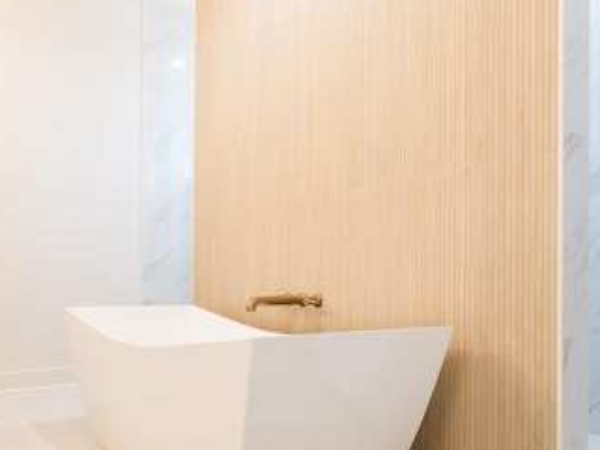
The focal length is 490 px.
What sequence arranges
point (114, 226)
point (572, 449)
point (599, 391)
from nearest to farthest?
point (572, 449)
point (599, 391)
point (114, 226)

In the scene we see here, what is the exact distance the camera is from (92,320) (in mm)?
1925

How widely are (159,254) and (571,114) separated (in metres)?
2.65

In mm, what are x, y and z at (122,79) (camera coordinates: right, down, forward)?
(-1253, -1013, 3346)

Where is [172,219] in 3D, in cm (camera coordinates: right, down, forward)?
(-95, -4, 352)

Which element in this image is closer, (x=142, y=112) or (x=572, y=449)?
(x=572, y=449)

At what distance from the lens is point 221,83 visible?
2603 mm

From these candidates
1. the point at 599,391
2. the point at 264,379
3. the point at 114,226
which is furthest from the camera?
the point at 114,226

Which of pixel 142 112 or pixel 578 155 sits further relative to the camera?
pixel 142 112

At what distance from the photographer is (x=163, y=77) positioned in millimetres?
3549

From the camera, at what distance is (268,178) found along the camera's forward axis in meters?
2.27

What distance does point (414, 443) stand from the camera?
167 centimetres

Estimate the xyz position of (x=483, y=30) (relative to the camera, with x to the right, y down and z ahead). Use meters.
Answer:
(0.49, -0.55, 1.60)

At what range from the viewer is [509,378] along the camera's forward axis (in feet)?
4.77

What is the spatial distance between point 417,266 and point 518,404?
479 mm

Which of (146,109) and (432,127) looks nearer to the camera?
(432,127)

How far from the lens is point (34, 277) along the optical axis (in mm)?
2873

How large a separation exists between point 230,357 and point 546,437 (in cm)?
85

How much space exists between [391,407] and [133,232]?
8.07 feet

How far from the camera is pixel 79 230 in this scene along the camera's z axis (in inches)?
121

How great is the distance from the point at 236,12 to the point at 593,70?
5.74 ft

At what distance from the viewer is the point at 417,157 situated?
172 centimetres

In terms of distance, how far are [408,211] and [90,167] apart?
229 centimetres
